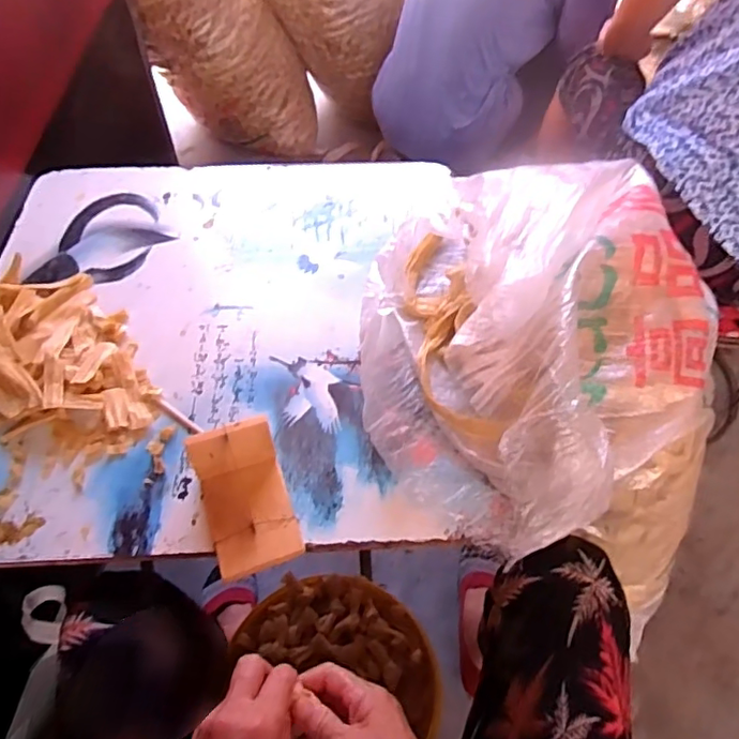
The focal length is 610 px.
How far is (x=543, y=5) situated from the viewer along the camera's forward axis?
1176 millimetres

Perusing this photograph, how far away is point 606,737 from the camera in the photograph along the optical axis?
1.560 ft

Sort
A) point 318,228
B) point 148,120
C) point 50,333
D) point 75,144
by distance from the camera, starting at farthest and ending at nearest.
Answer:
point 148,120, point 75,144, point 318,228, point 50,333

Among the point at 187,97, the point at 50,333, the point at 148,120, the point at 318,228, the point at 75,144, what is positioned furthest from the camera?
the point at 187,97

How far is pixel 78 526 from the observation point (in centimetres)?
54.4

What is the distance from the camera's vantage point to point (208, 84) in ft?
4.924

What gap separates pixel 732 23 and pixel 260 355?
2.371 feet

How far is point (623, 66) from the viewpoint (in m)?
1.039

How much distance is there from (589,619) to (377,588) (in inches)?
11.88

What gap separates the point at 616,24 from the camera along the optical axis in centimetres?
96.8

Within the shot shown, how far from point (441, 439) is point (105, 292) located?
0.436 m

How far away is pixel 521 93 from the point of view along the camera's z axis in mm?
1258

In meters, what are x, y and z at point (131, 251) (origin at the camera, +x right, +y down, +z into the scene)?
(-0.301, -0.150, 0.766)

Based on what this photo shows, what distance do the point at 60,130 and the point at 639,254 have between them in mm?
1045

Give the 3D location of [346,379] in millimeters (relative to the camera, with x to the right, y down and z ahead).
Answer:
(-25, 11, 652)

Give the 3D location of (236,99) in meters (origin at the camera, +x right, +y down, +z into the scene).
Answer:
(-0.339, -0.688, 1.541)

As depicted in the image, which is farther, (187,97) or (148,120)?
(187,97)

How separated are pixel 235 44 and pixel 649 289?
1.258 metres

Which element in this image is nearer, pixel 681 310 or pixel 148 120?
pixel 681 310

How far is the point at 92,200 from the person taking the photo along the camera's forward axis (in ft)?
2.692

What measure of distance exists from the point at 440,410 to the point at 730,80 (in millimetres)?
575

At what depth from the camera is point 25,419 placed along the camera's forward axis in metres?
0.593

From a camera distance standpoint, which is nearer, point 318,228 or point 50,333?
point 50,333
